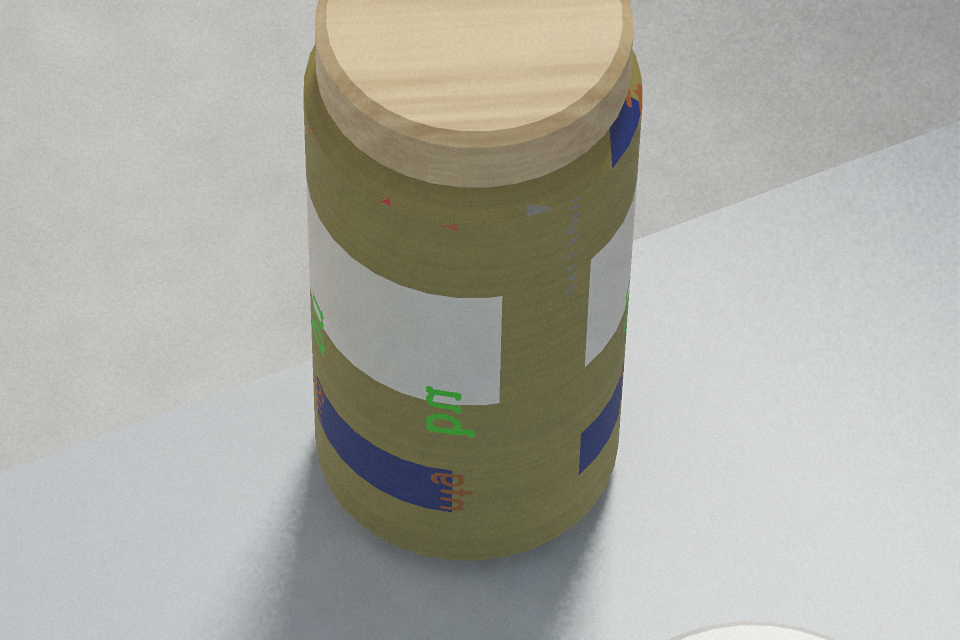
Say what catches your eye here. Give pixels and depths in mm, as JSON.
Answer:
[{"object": "jar", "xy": [470, 262], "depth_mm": 720}]

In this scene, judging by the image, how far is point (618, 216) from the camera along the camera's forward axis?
735 mm

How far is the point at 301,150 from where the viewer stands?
866 mm

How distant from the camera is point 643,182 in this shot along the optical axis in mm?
862

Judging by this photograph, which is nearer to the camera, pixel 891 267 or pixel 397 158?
pixel 397 158

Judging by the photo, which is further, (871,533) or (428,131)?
(871,533)

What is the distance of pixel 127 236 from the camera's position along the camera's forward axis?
85.2 centimetres

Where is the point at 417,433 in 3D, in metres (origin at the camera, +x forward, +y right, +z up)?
(0.765, -0.012, -0.021)

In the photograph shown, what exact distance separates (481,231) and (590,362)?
0.06 meters

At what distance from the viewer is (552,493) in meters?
0.79

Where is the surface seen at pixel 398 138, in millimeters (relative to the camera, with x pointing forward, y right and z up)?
(701, -14, 31)

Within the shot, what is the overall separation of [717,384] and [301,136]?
0.352ft

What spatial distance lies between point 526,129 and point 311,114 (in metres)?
0.05

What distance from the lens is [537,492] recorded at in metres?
0.78

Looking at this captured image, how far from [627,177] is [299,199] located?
14.4 cm

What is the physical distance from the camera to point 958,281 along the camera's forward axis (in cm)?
84.7

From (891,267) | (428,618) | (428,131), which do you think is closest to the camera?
(428,131)

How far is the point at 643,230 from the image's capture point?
855mm
